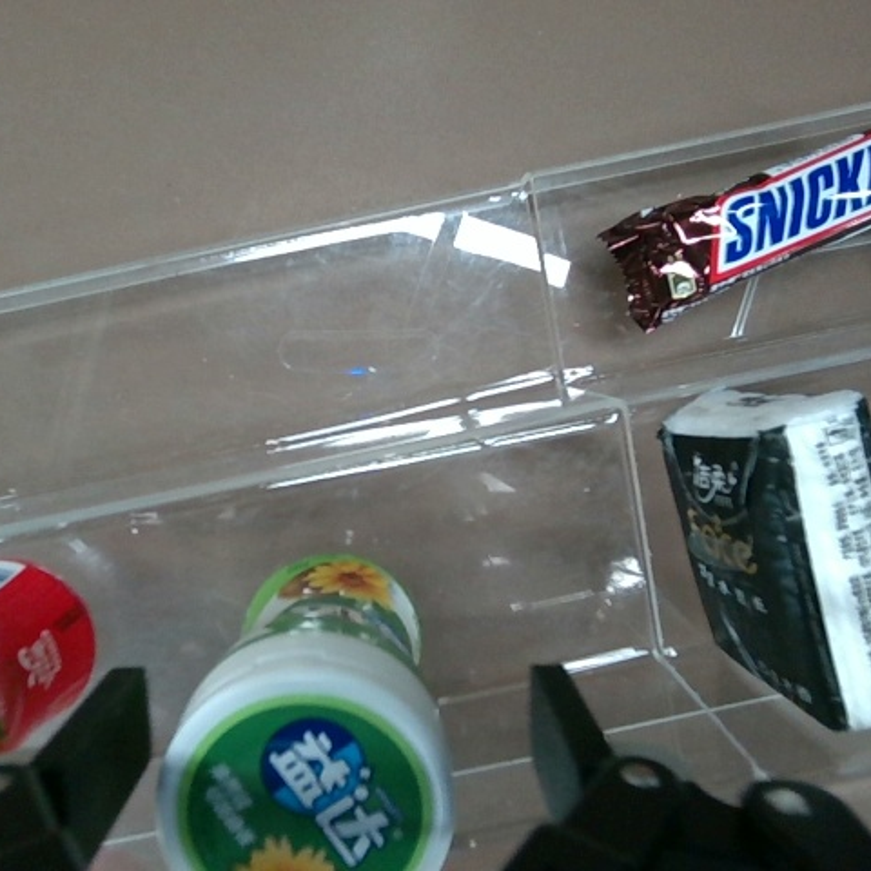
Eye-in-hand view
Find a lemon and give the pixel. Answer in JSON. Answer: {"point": null}
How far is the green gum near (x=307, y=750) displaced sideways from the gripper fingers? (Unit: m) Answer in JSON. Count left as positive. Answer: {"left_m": 0.004}
